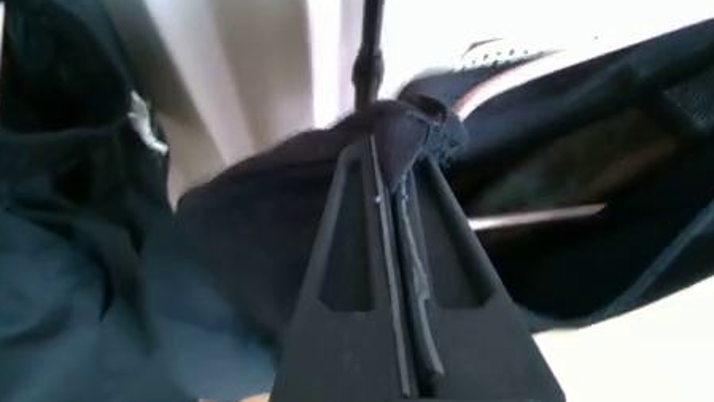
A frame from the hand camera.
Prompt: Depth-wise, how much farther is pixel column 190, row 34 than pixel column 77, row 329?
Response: 11.8 in.

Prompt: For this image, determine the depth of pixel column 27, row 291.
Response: 11.1 in.

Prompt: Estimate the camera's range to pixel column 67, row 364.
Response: 11.6 in.

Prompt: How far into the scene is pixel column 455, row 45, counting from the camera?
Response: 42.2 in.

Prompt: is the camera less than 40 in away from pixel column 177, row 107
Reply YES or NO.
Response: YES.

